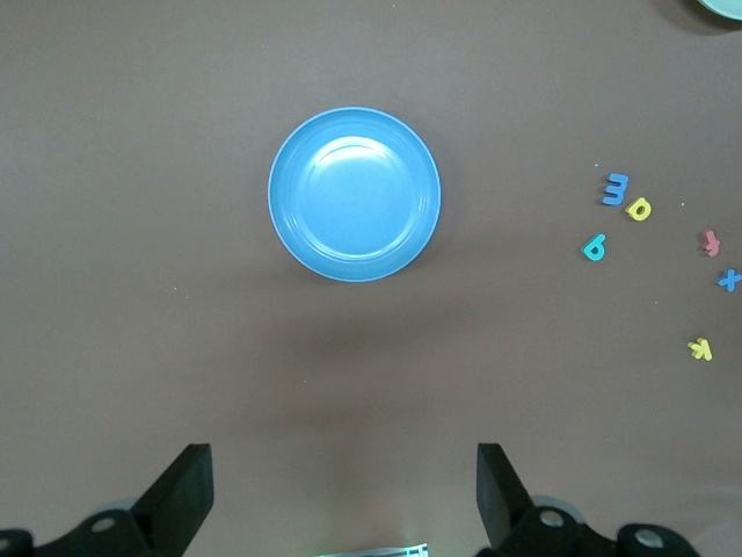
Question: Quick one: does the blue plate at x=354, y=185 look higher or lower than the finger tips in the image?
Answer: Higher.

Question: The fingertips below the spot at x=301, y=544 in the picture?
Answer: No.

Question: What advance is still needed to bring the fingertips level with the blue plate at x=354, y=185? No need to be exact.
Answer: 38 cm.

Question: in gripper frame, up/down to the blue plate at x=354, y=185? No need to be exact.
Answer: Up 15 cm.

